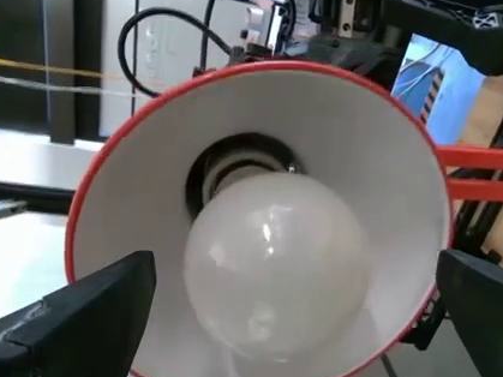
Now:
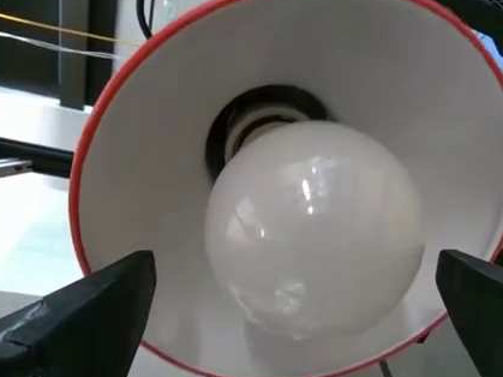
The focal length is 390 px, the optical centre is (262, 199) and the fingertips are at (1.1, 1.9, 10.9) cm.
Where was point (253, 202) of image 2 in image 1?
[224, 245]
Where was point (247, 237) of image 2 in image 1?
[220, 274]
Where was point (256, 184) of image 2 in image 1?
[226, 228]
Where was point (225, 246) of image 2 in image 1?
[202, 282]
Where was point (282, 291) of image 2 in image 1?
[254, 321]
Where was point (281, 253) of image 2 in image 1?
[250, 288]
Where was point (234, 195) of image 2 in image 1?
[208, 238]
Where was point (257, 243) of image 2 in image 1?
[229, 280]
